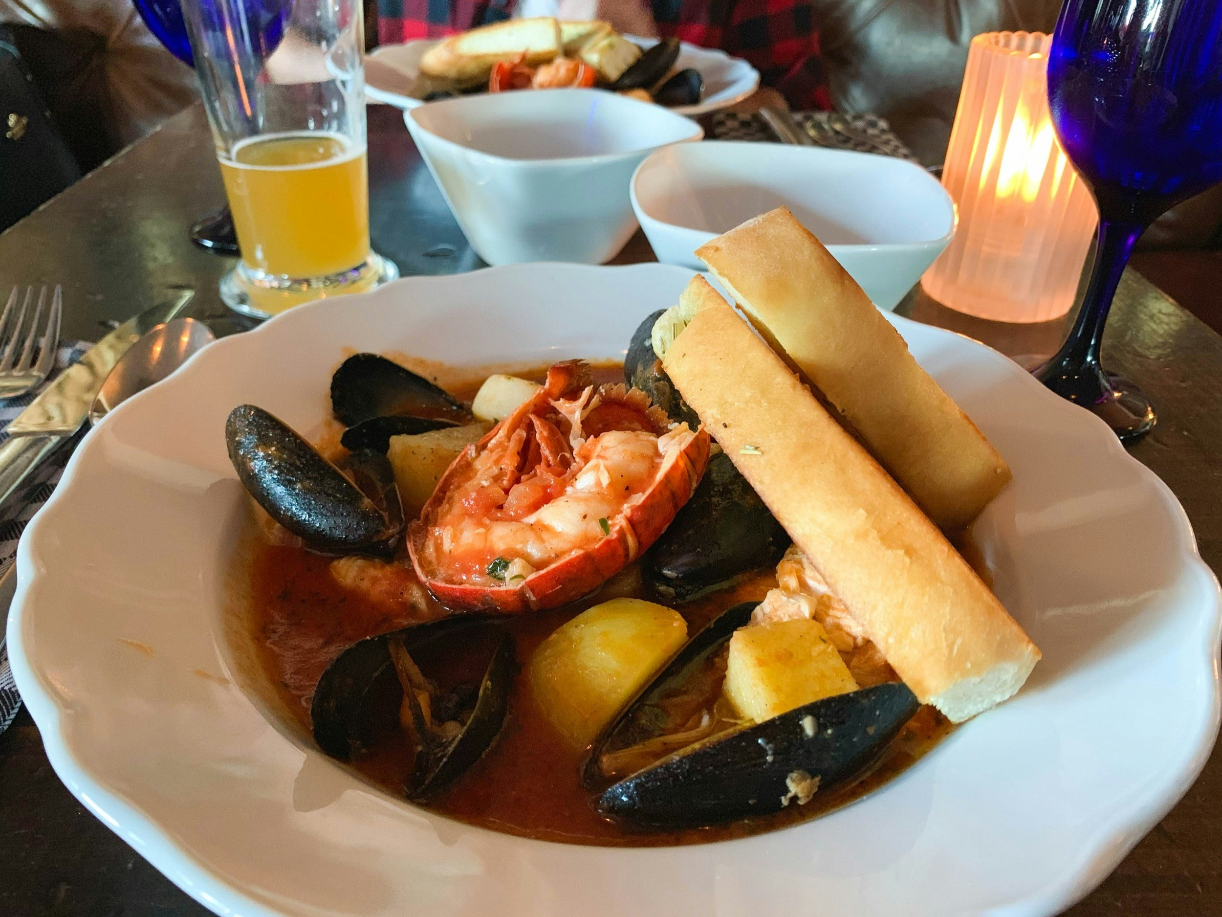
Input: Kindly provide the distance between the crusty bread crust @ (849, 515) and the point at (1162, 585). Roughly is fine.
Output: Around 8 cm.
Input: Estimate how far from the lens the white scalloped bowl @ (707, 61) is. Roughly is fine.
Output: Around 67 cm.
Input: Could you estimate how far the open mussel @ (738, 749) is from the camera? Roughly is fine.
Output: Around 23 cm.
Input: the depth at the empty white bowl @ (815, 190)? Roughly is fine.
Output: Around 43 cm.
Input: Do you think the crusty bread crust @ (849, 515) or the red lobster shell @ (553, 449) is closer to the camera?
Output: The crusty bread crust.
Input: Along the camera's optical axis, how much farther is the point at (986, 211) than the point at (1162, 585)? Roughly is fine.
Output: Around 18 cm.
